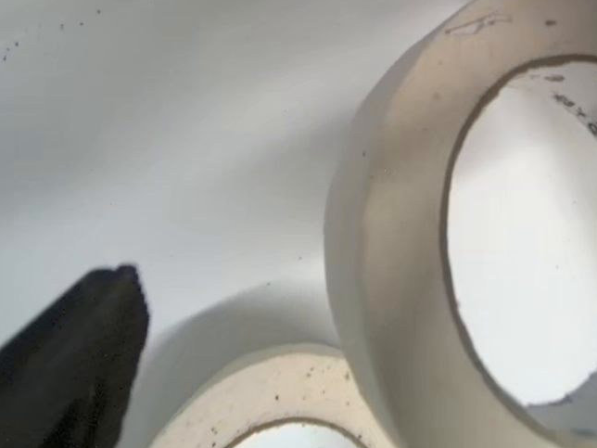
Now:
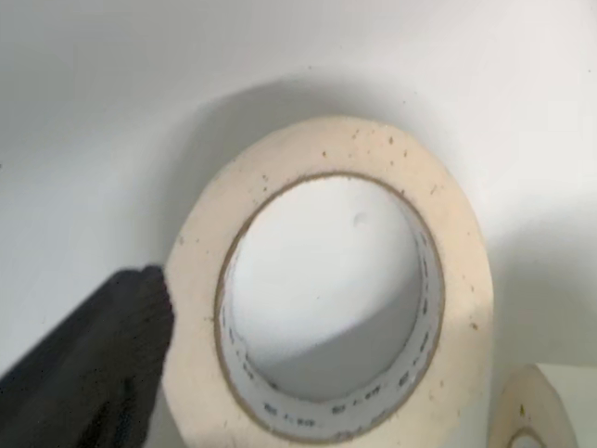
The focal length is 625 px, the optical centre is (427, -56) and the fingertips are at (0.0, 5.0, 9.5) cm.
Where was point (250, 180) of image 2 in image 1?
[198, 434]
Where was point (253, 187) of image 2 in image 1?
[201, 443]
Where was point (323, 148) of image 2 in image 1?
[276, 391]
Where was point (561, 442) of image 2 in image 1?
out of view
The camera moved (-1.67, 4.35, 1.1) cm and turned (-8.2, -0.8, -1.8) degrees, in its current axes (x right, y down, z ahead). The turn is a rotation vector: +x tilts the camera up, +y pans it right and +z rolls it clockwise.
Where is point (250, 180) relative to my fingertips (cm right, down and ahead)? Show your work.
Match in image 1: (198, 434)
Lens distortion: small, but non-square pixels can throw off triangulation
Depth by eye ≈ 22.5 cm
Right of the camera ≈ -6.4 cm
Down from the camera ≈ 8.0 cm
From the fingertips = (right, down, depth) - fingertips = (-6.4, 8.0, 22.5) - (0.0, 5.0, 9.5) = (-6.4, 3.0, 13.0) cm
Would closing now pinch that exact spot? no
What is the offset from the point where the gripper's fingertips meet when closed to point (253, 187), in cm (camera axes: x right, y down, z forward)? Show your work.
Match in image 1: (201, 443)
Lens distortion: small, but non-square pixels can throw off triangulation
Depth by eye ≈ 22.5 cm
Right of the camera ≈ -6.3 cm
Down from the camera ≈ 8.2 cm
From the fingertips = (right, down, depth) - fingertips = (-6.3, 8.2, 22.5) - (0.0, 5.0, 9.5) = (-6.3, 3.2, 13.0) cm
Would closing now pinch that exact spot? no
